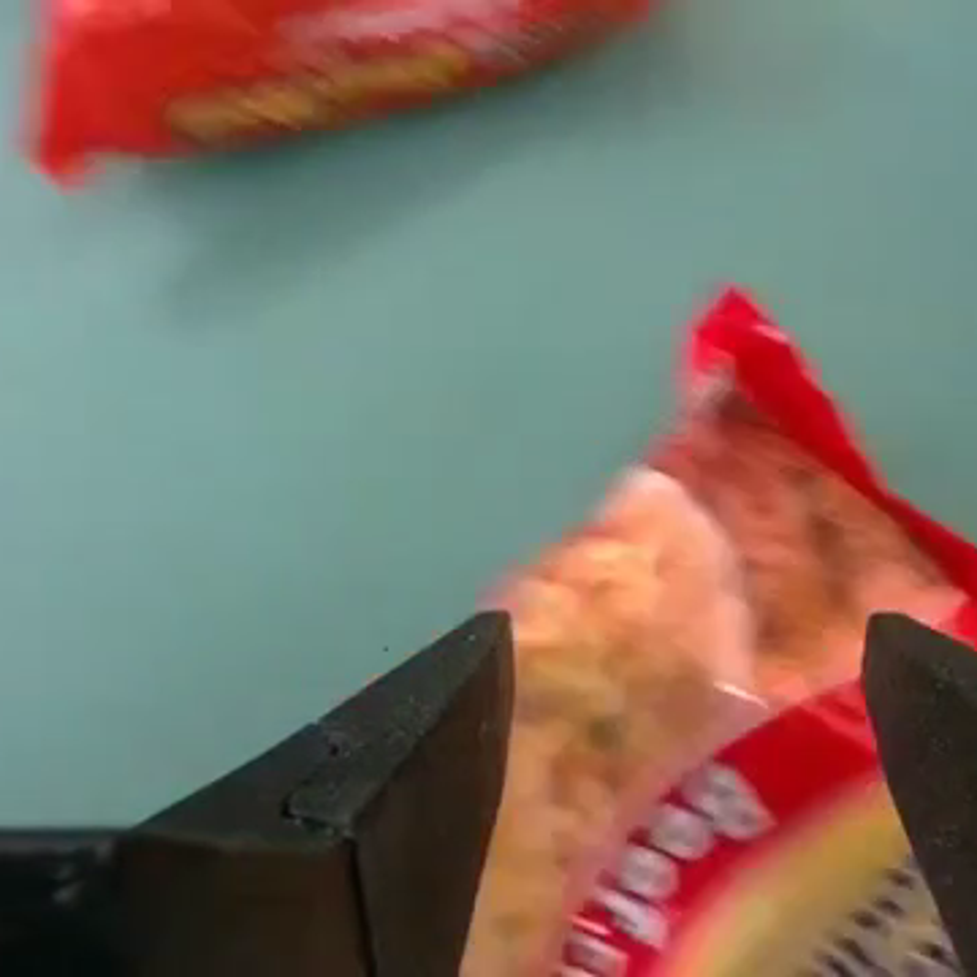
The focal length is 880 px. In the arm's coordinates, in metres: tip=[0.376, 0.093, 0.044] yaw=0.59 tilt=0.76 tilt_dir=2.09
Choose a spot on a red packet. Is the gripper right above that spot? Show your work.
Red packet: pixel (755, 690)
Spot straight below the gripper: (682, 669)
Error right in the picture: about 0.010 m
Error up in the picture: about -0.003 m
Picture right, in the arm's axes = (cos(yaw), sin(yaw)) = (cos(0.59), sin(0.59)) = (0.831, 0.556)
Picture up, in the arm's axes = (-sin(yaw), cos(yaw)) = (-0.556, 0.831)
Move = error right * picture right + error up * picture up = 0.010 * (0.831, 0.556) + (-0.003) * (-0.556, 0.831) = (0.010, 0.003) m
Goal = tip + move = (0.376, 0.093) + (0.010, 0.003) = (0.386, 0.096) m
Distance to move = sqrt(0.010^2 + 0.003^2) = 0.010 m
Lined up (within 0.02 m)? 0.010 < 0.02, so yes
